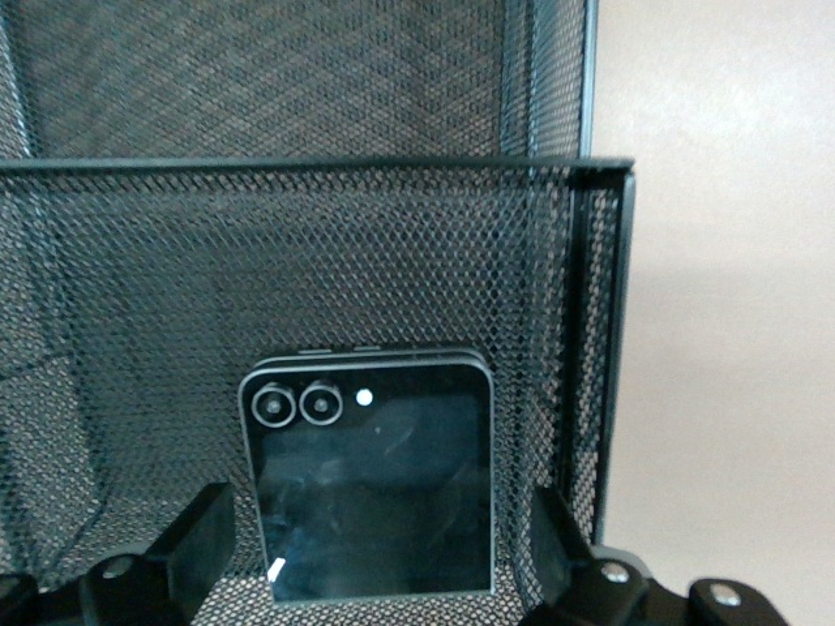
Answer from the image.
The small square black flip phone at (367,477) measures 7.1 cm across.
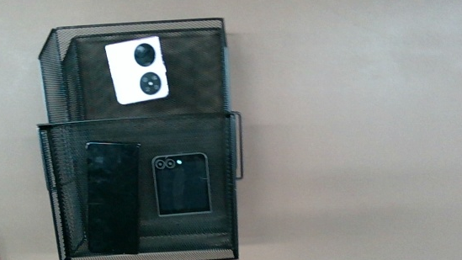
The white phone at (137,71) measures 7.7 cm across.
